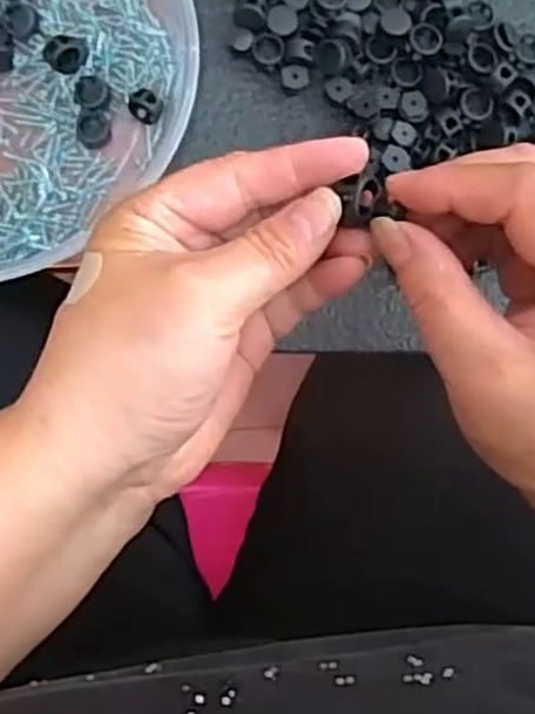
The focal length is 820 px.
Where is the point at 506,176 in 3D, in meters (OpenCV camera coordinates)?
(0.068, -0.052, 0.232)

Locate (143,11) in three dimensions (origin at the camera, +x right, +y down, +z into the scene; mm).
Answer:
(-66, -185, 437)

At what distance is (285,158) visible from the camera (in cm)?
25.7

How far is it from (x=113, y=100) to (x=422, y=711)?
34.4 centimetres

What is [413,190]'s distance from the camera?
0.25 meters

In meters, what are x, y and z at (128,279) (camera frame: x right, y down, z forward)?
(-0.041, -0.023, 0.240)

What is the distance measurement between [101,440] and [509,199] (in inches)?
5.32

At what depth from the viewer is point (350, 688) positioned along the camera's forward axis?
0.686ft

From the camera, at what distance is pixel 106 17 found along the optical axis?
43.7 centimetres

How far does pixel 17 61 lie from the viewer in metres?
0.43

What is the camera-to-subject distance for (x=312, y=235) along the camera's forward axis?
25.6cm

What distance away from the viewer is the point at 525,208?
0.23 metres

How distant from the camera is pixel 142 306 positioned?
0.24 metres

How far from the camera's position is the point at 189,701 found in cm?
20.8
